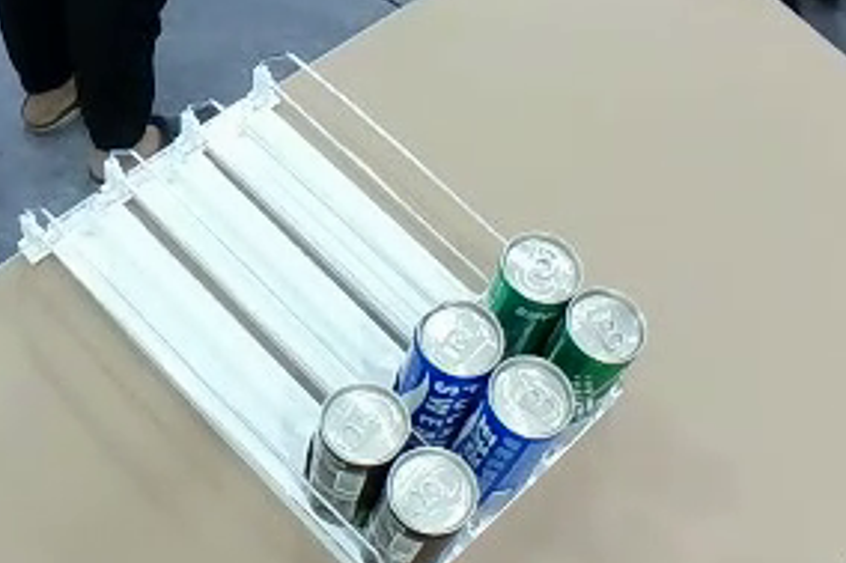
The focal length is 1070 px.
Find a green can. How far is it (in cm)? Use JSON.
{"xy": [540, 275], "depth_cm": 63.6}
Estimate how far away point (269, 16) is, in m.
2.137
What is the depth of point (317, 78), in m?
0.869
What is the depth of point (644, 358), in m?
0.780
